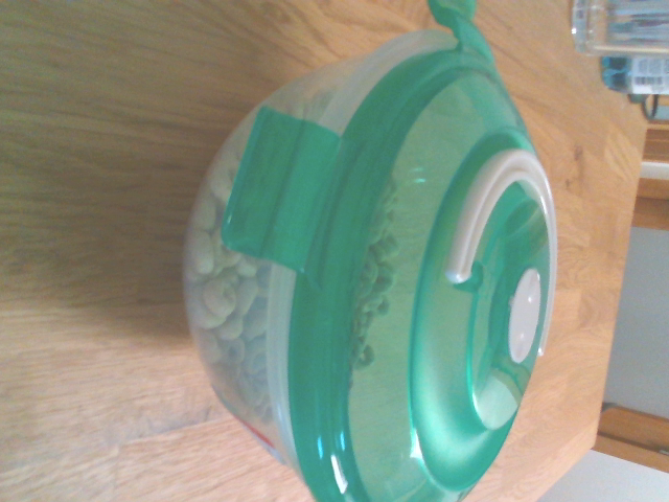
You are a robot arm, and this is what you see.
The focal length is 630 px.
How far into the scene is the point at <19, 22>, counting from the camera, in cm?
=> 18.6
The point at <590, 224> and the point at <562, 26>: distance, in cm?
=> 26.2
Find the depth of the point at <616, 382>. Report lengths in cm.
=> 206.0
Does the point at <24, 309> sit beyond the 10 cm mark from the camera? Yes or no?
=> yes
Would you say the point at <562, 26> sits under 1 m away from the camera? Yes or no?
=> yes
